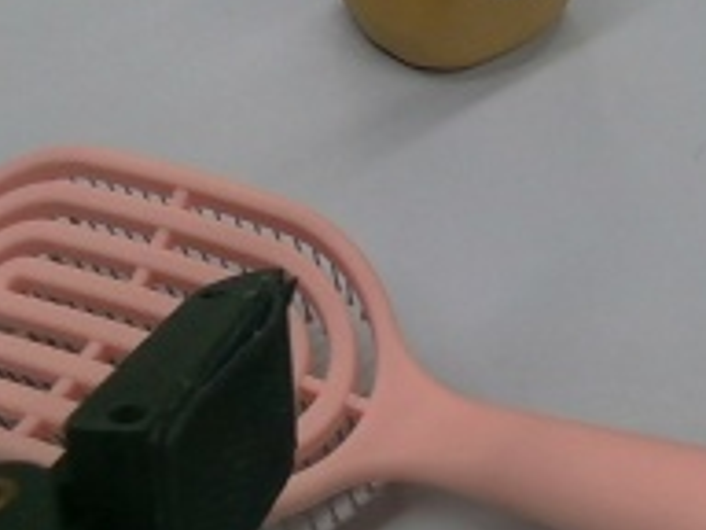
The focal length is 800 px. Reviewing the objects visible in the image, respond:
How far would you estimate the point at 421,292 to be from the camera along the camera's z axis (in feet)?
0.70

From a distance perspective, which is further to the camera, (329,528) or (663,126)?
(663,126)

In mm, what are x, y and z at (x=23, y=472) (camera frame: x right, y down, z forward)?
(-28, 18, 73)

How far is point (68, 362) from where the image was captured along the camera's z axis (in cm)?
16.5

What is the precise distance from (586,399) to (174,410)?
141mm

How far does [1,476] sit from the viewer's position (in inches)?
2.88

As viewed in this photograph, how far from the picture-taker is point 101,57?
28.1cm

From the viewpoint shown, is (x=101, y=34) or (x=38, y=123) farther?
(x=101, y=34)

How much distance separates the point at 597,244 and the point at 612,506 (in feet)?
0.30

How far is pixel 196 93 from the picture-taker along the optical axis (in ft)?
0.88

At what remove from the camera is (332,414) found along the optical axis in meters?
0.16

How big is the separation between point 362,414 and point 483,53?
14.5cm

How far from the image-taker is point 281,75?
10.73 inches

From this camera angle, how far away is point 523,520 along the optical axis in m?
0.17

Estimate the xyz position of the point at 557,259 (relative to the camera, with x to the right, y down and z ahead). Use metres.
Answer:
(0.058, -0.002, 0.219)

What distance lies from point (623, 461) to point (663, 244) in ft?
0.29
